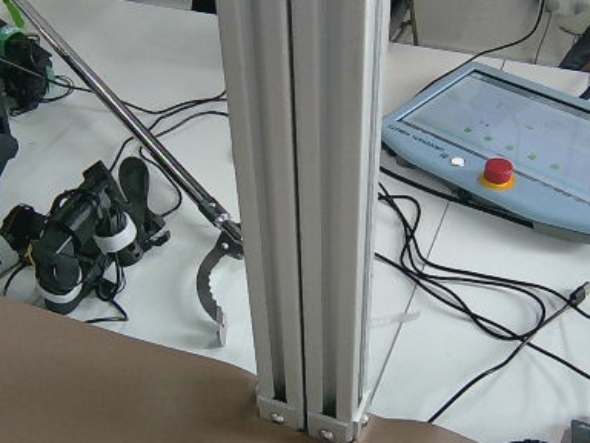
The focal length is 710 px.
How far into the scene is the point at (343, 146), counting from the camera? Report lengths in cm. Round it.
30 cm
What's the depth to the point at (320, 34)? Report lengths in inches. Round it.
11 in
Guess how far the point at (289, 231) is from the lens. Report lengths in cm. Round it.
34 cm
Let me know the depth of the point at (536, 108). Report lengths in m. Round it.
0.86 m
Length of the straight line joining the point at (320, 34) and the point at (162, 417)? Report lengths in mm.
289 mm
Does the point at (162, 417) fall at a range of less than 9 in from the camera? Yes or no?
No
